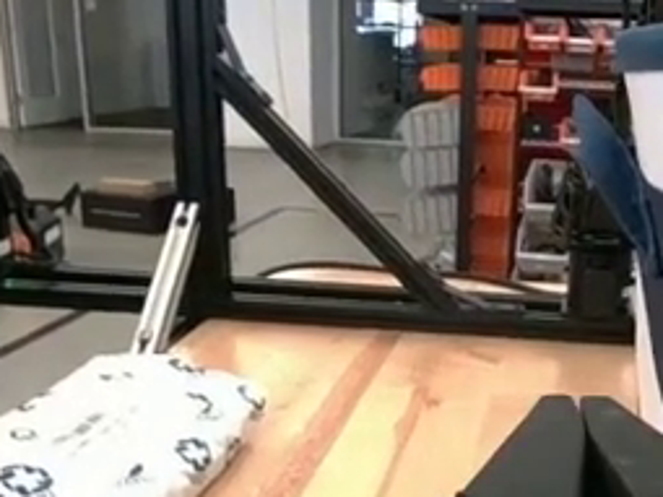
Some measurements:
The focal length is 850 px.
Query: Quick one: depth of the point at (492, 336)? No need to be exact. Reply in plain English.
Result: I'd say 0.7 m.
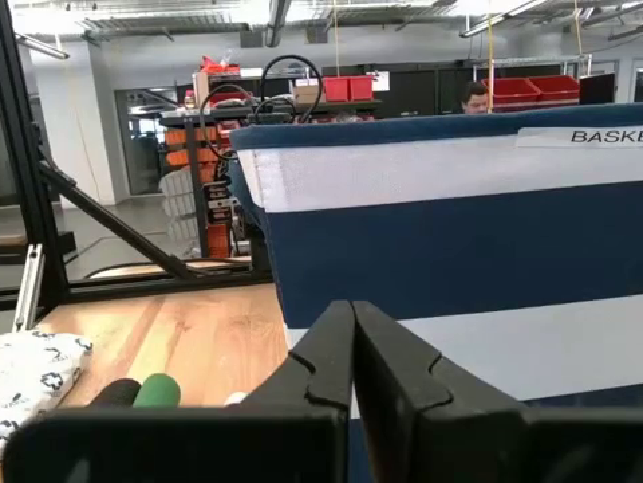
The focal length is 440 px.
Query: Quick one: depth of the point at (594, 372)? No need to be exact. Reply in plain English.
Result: I'd say 0.2 m.
